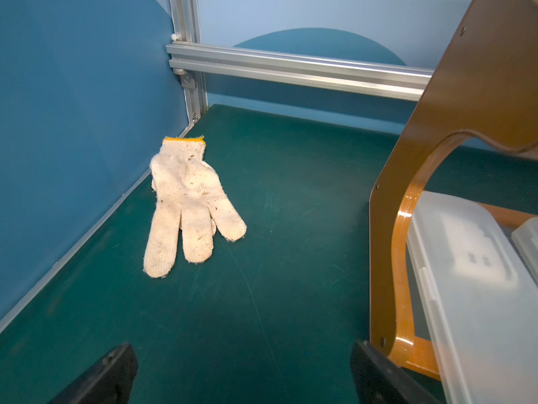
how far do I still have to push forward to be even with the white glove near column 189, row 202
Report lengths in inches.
6.4 in

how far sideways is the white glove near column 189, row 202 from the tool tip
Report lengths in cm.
5.8 cm left

